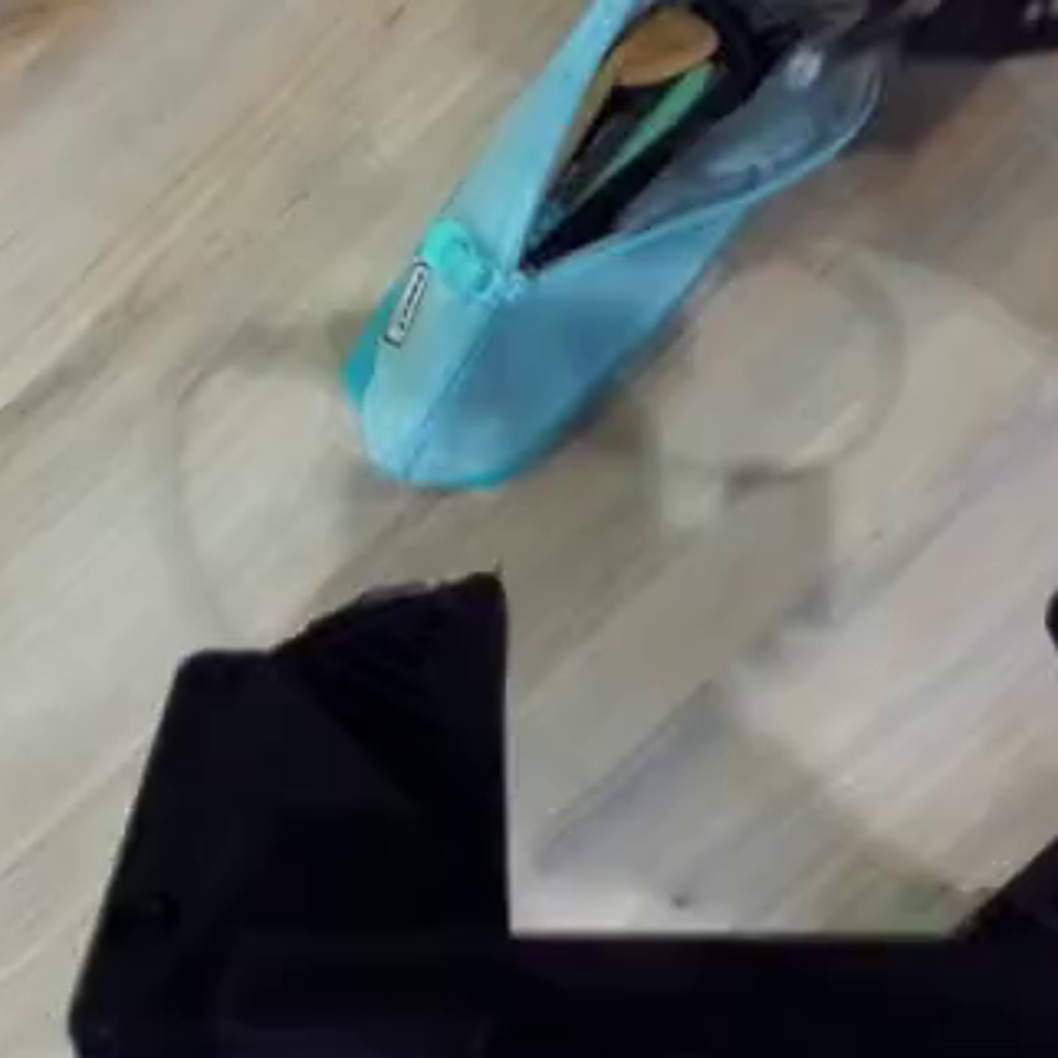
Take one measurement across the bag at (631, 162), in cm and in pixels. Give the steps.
True size ≈ 22.7 cm
Edge pixels: (363, 436), (790, 0)
Size in pixels = √((790 − 363)² + (436 − 0)²) = 610 px
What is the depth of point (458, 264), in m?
0.389
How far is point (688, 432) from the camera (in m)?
0.490
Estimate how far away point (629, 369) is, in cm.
48.7
